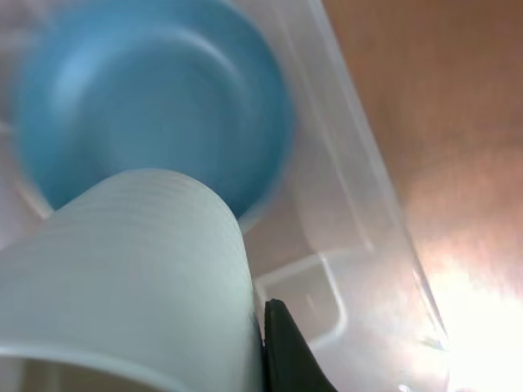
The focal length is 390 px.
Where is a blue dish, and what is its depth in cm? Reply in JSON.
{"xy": [150, 87], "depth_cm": 33.4}
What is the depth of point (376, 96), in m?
0.415
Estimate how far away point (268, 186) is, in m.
0.320
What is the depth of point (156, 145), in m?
0.337
